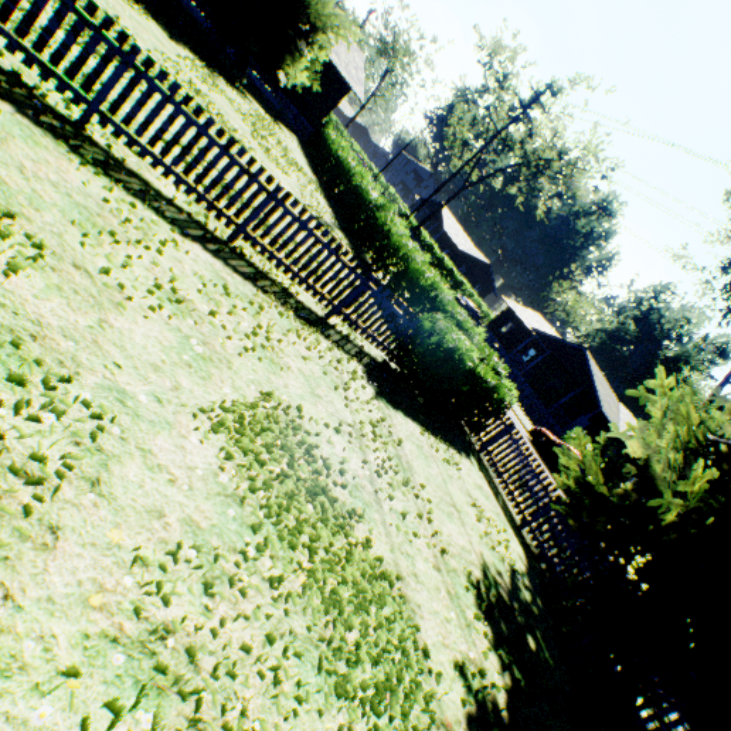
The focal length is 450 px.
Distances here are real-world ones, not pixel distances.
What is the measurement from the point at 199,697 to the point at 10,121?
6265 mm

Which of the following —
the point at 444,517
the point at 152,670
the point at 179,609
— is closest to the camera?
the point at 152,670

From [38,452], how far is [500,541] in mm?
8226

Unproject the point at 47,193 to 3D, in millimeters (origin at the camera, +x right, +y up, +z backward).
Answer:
(-3353, 1812, -5103)

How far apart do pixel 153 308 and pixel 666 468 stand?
289 inches

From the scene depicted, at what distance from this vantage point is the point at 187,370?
4.90m

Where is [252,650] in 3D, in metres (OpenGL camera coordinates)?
(-0.80, -2.05, -3.21)

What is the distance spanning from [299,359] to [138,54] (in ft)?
15.0

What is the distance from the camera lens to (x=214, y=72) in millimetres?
20079

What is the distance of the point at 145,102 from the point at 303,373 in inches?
175

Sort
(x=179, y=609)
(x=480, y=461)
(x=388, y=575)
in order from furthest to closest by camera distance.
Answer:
(x=480, y=461) → (x=388, y=575) → (x=179, y=609)

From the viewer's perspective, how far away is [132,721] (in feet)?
8.01

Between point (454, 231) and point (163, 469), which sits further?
point (454, 231)

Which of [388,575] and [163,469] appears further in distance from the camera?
[388,575]

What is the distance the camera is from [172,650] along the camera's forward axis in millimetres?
2824

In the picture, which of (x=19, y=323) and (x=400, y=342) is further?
(x=400, y=342)

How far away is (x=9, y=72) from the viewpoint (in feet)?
19.9

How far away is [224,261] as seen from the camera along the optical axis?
7.61m

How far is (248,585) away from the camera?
3.57 meters

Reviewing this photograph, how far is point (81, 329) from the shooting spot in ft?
13.6

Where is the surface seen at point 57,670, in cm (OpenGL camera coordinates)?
(-158, -158, -236)

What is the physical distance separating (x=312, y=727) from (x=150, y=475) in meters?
2.23

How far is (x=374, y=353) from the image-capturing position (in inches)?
436
